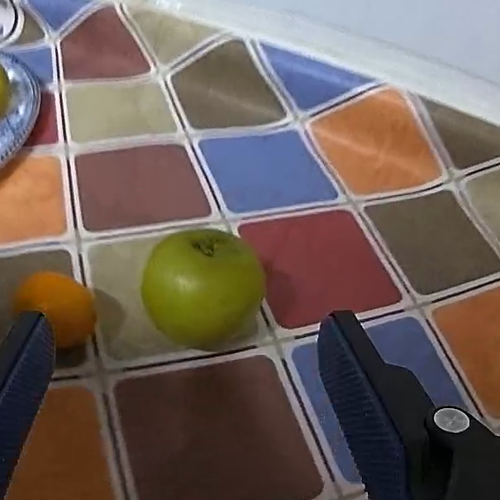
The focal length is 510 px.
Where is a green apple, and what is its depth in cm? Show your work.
Pixel: (202, 286)
Opposite edges: (140, 280), (265, 297)
Apparent span = √((265 - 140)² + (297 - 280)²) = 126 px
True span ≈ 5.0 cm
Distance from the camera = focal length · true span / apparent span = 510 · 5.0 / 126 = 20.2 cm
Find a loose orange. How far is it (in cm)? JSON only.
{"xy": [59, 306], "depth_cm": 19.4}
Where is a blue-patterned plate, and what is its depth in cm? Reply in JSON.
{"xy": [12, 140], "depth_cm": 29.5}
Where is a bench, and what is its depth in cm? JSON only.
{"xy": [261, 174], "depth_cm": 29.8}
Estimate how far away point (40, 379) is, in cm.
10.3
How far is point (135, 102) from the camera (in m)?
0.351
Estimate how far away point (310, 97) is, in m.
0.323
